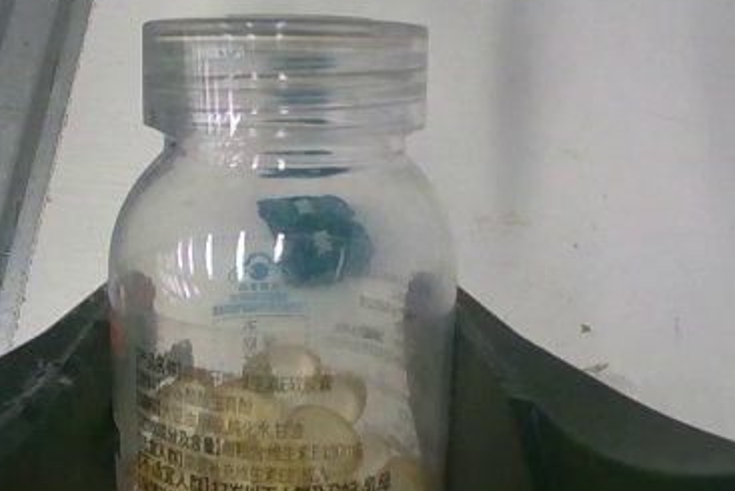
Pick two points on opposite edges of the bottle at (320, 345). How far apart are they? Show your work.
Real size ~ 4.7 cm
Edges: (113, 345), (449, 345)
Apparent size = 449 - 113 = 336 px
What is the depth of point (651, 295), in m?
0.317
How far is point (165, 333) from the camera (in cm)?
9.9
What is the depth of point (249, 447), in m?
0.096
